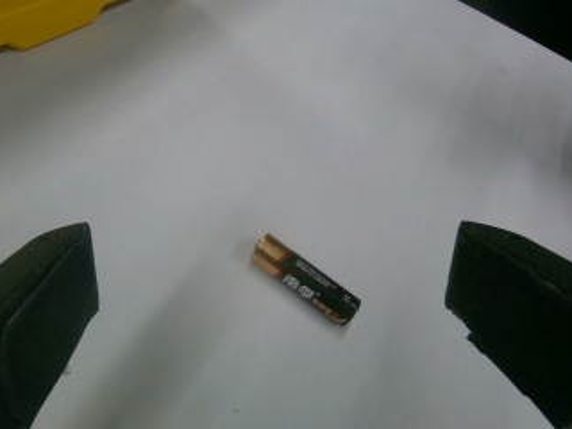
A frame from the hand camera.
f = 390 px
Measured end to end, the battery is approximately 5.0 centimeters.
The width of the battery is 1.4 centimeters.
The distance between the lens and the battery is 16.6 centimeters.
